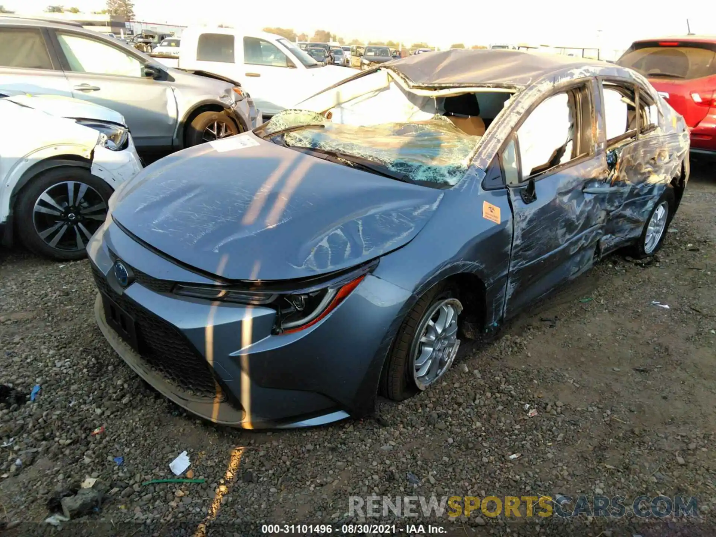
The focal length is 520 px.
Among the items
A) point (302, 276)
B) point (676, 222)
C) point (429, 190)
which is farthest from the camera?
point (676, 222)

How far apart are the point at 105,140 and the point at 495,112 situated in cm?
295

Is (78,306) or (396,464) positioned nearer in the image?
(396,464)

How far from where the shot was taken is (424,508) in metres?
2.14

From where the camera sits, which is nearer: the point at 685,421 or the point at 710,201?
the point at 685,421

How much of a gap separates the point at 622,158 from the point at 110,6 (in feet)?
239

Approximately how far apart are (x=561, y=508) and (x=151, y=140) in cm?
587

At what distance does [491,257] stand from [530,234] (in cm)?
39

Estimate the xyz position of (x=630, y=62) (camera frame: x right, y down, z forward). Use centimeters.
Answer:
(419, -318, 807)

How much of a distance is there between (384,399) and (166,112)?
509 centimetres

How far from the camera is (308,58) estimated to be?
9.87m

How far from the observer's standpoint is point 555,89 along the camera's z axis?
3066mm

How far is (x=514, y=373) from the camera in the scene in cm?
304

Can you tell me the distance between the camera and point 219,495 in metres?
2.13

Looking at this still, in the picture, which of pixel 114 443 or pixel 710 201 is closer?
pixel 114 443

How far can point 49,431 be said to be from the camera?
93.8 inches

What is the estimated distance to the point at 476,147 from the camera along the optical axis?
276 centimetres

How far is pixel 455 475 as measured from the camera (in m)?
2.30

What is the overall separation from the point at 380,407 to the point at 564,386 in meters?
1.09

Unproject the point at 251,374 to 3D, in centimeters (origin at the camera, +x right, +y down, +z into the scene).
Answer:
(-43, 42, 209)

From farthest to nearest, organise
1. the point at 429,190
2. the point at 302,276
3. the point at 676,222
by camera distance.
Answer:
the point at 676,222
the point at 429,190
the point at 302,276

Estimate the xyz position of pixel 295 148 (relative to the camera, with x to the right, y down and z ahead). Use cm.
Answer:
(-37, -71, 311)

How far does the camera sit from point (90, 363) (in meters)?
2.84
